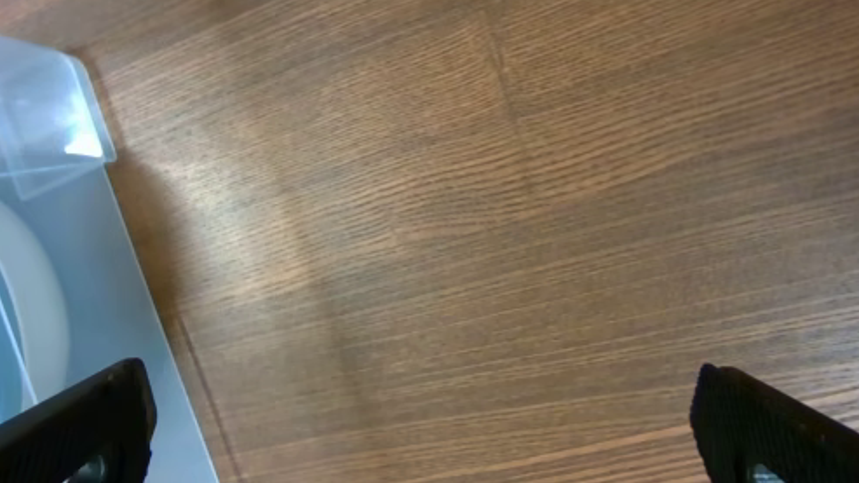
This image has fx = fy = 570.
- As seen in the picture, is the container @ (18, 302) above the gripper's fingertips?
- Yes.
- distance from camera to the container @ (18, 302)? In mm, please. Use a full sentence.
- The range from the camera to the container is 240 millimeters.
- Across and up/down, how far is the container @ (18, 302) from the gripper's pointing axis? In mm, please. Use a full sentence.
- The sideways and vertical offset from the gripper's axis to the container @ (18, 302) is 180 millimeters left and 76 millimeters down.
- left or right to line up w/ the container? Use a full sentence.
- To bring the tool in line with the container, nudge it left.
